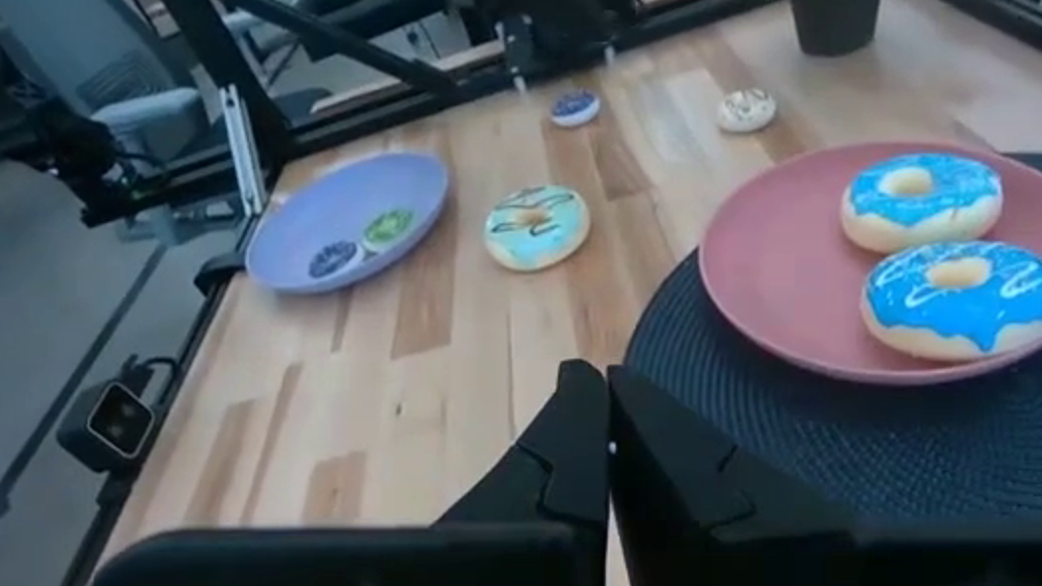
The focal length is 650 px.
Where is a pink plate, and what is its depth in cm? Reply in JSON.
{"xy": [785, 270], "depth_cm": 38.7}
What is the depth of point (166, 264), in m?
2.612
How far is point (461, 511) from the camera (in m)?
0.061
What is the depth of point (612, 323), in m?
0.411
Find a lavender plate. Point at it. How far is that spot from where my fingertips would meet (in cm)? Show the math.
Where the fingertips would meet: pixel (606, 386), depth ≈ 10.9 cm
Lavender plate: pixel (377, 200), depth ≈ 62.0 cm
Ahead = object depth - fingertip depth = 62.0 - 10.9 = 51.1 cm
Right of the fingertips ≈ -16.9 cm
Down from the fingertips ≈ -9.1 cm
Distance = sqrt(ahead^2 + right^2 + down^2) = sqrt(51.1^2 + (-16.9)^2 + (-9.1)^2) = 54.6 cm
